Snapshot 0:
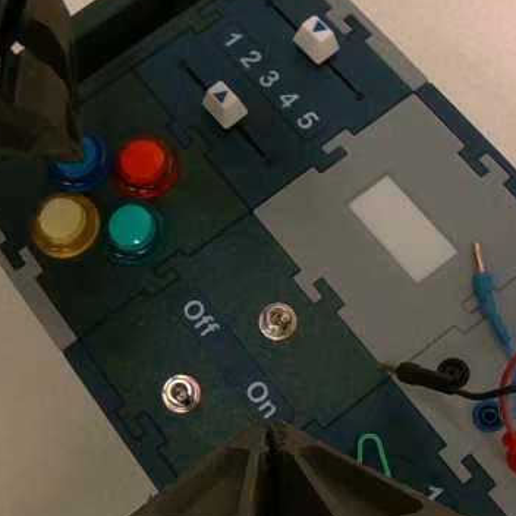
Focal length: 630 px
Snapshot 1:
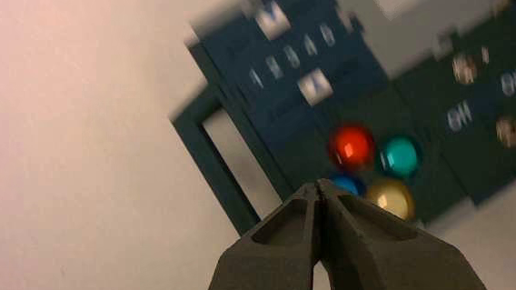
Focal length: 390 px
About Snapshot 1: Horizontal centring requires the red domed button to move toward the left.
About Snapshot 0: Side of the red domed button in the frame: left.
